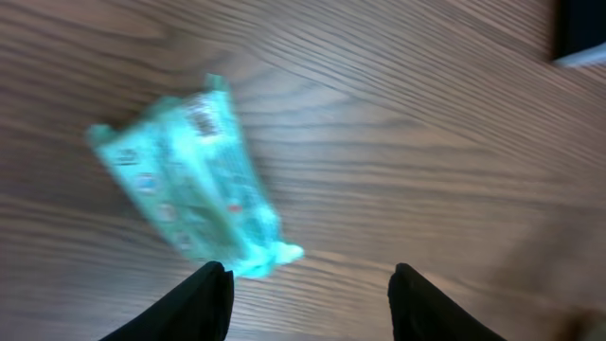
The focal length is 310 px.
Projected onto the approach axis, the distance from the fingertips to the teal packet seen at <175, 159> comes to 8.5 centimetres.
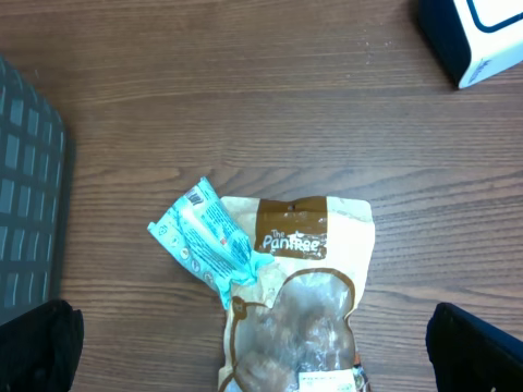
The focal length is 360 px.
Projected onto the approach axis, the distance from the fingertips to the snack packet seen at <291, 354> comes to 14.6 centimetres.
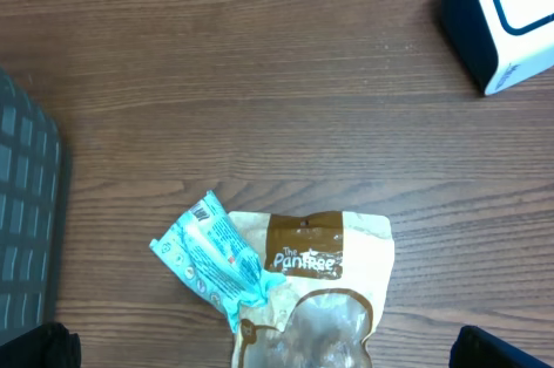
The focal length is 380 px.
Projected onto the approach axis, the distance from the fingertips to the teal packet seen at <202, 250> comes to 21.5 centimetres.
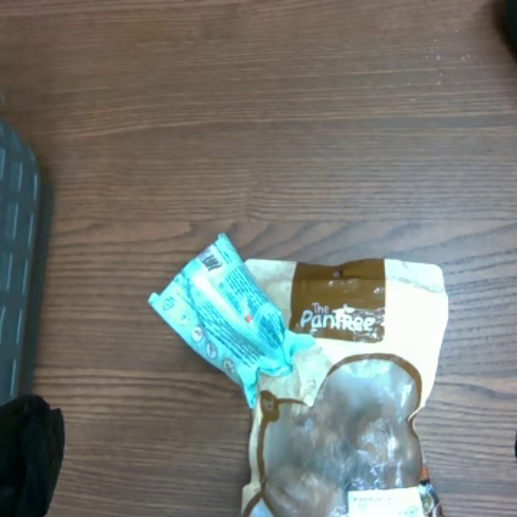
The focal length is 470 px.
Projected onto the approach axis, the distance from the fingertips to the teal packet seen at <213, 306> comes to 21.5 centimetres.
